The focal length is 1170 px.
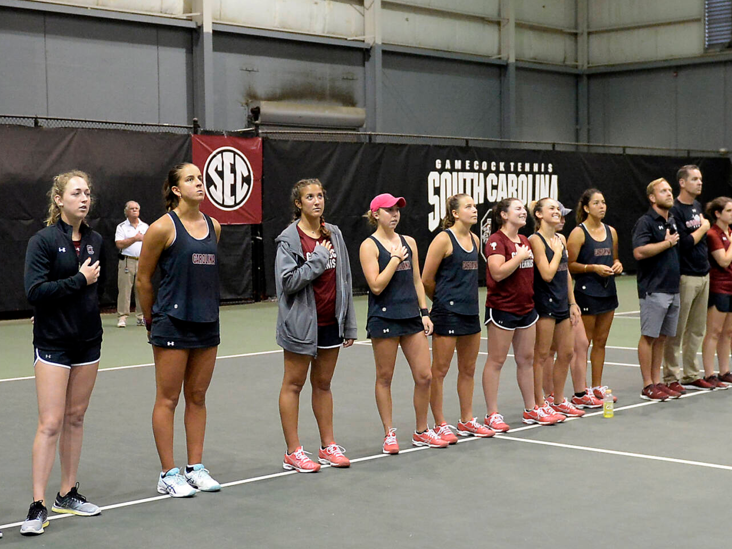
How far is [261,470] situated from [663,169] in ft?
71.3

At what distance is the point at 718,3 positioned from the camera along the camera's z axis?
31.8 m

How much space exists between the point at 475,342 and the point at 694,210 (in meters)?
3.00

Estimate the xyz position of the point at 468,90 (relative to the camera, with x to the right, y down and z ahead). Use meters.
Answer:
(2.68, -4.85, 31.16)

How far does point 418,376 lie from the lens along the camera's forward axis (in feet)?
25.3

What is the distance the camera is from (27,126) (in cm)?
1723

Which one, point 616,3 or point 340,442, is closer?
point 340,442

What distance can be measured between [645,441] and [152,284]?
3.61m

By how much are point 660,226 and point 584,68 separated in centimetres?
2561

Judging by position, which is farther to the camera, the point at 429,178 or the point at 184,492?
the point at 429,178

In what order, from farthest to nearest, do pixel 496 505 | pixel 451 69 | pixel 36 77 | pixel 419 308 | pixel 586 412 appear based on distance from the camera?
pixel 451 69 → pixel 36 77 → pixel 586 412 → pixel 419 308 → pixel 496 505

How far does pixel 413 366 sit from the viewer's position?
7655mm

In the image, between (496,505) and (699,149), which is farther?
(699,149)

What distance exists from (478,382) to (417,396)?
3046mm

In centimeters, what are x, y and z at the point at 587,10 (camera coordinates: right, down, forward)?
(635, -762, 3439)

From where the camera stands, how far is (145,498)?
6.38 meters

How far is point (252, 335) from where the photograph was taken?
14.6m

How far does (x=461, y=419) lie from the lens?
826cm

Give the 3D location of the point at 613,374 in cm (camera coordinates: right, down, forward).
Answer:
(236, 96, 1143)

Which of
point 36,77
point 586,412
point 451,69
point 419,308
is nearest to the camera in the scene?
point 419,308

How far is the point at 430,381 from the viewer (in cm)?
788

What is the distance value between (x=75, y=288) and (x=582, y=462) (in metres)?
3.48

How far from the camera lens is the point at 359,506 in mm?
6279
